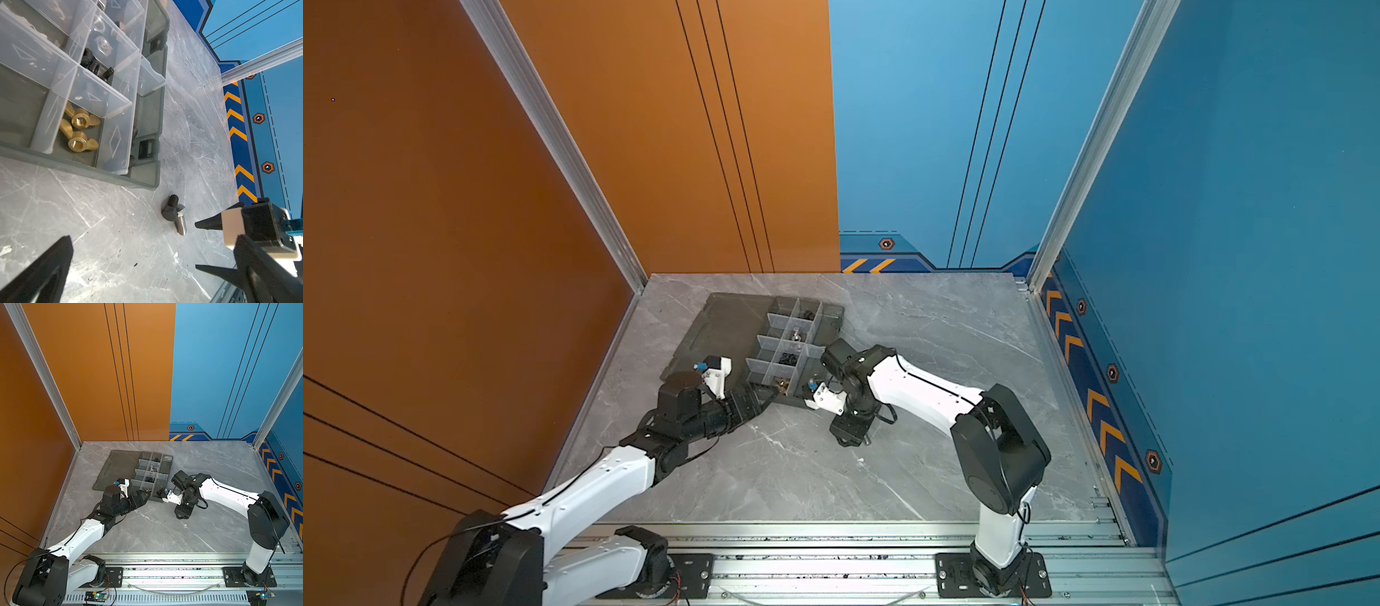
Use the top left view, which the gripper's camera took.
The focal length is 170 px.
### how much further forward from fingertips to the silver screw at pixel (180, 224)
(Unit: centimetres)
Close to 15.3 centimetres.

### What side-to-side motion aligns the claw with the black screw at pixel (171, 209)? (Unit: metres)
That's 0.029 metres to the right.

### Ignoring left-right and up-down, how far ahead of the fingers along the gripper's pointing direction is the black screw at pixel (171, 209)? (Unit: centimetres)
I'd say 14.4 centimetres.

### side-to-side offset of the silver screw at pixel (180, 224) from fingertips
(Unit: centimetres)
Close to 4.9 centimetres to the right.

